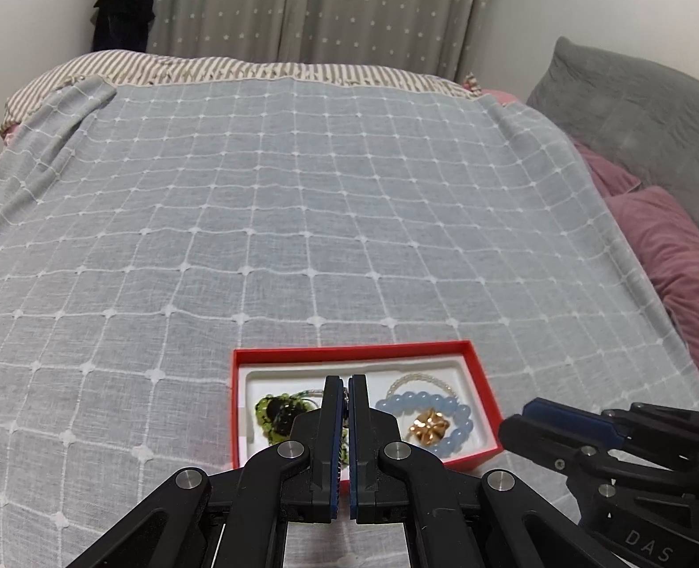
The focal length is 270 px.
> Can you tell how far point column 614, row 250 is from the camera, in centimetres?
46.6 centimetres
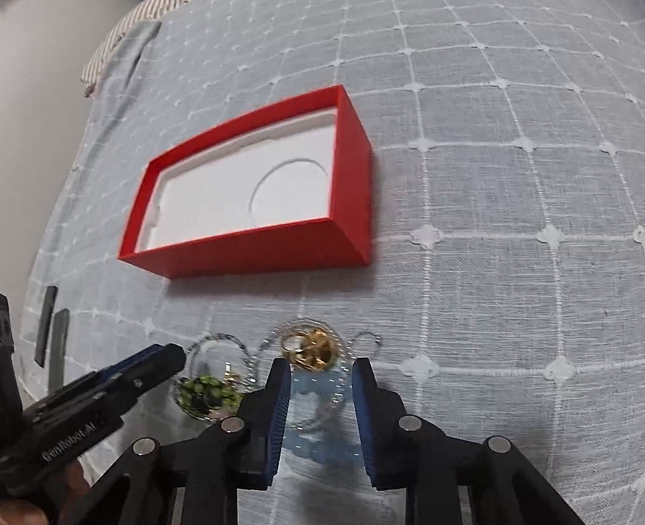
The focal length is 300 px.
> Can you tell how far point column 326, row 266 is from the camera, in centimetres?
17.3 centimetres
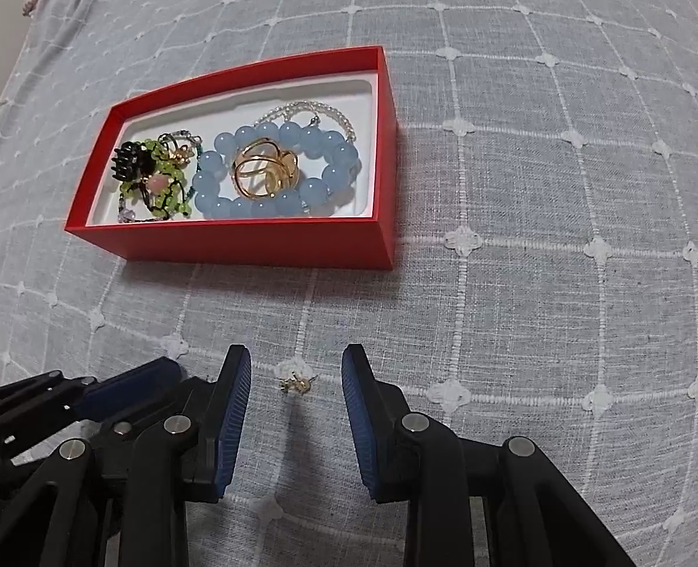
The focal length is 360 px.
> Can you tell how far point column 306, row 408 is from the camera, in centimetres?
15.6 centimetres
